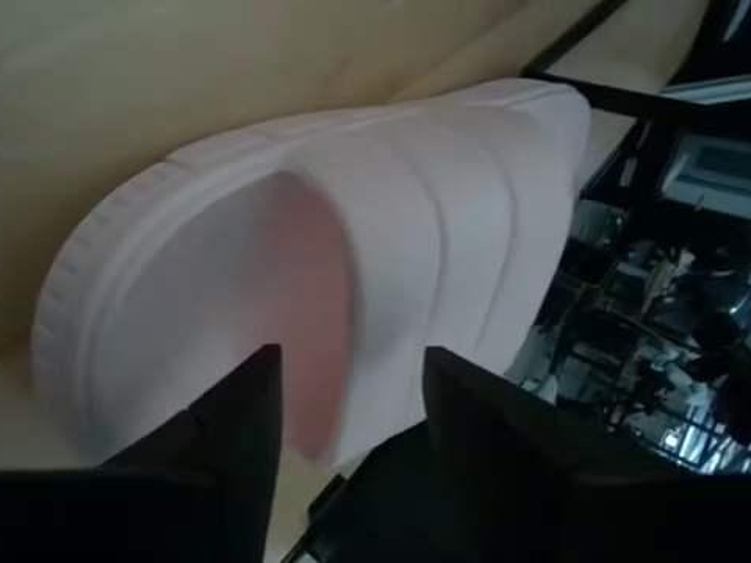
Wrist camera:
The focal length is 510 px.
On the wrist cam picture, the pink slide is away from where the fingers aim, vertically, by 31 millimeters up.
